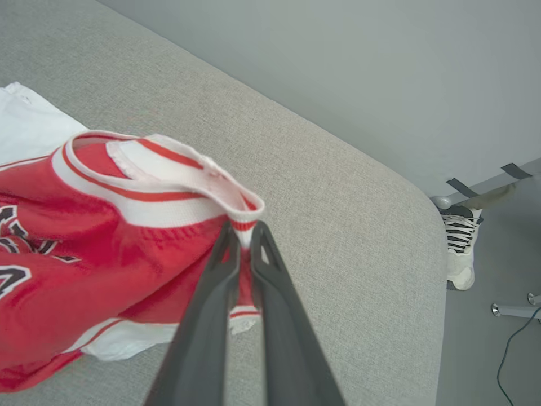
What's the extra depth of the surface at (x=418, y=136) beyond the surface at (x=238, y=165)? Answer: 20.6 cm
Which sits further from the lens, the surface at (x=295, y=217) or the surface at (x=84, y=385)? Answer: the surface at (x=295, y=217)
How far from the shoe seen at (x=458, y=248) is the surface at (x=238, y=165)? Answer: 67.4 cm
